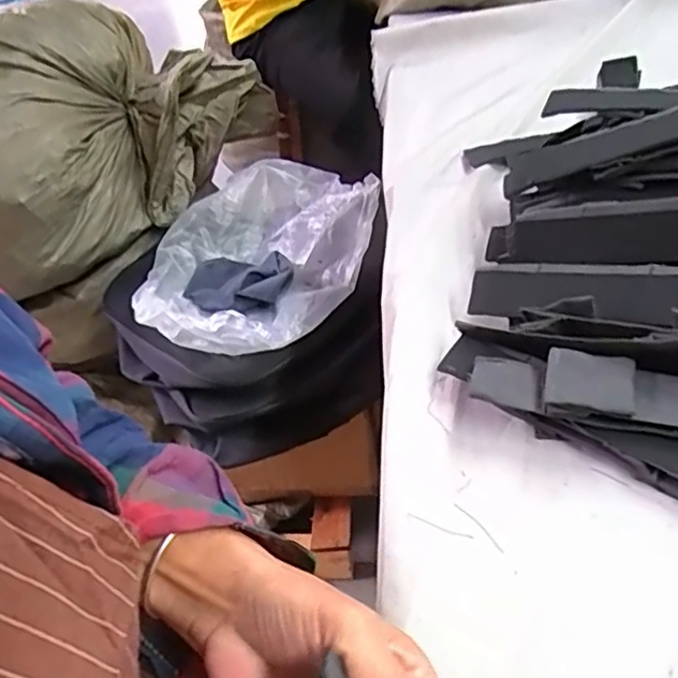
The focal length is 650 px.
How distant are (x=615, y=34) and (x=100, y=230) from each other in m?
0.971

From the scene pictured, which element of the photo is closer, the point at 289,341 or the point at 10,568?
the point at 10,568

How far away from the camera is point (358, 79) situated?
1390mm

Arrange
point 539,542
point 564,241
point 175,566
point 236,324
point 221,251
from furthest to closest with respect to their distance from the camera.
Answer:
point 221,251 → point 236,324 → point 564,241 → point 539,542 → point 175,566

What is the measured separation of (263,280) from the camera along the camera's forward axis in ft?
3.340

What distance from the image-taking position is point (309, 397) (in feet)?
3.181

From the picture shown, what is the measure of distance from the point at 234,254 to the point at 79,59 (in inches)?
18.18

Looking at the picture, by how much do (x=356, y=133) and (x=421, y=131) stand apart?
0.524 m

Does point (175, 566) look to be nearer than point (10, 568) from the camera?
No

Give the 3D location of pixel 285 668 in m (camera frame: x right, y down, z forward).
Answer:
(-0.022, 0.134, 0.265)

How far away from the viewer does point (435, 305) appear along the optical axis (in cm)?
57.0

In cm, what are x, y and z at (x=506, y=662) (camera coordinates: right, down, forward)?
(8.7, 16.8, 33.9)

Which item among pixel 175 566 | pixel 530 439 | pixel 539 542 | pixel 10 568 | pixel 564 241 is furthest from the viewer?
pixel 564 241

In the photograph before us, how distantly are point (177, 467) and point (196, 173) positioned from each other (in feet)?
3.314

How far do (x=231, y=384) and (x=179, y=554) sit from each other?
0.673 m

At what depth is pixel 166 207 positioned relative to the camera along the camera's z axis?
124.3 cm

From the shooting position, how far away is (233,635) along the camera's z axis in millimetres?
272

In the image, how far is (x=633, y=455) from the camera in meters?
0.411

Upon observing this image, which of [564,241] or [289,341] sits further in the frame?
[289,341]

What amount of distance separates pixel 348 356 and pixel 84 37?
0.782 metres

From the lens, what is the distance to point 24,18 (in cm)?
112.0

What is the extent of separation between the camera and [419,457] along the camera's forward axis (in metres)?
0.455

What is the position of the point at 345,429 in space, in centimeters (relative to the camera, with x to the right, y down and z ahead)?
(1.1, 14.6, 104.9)
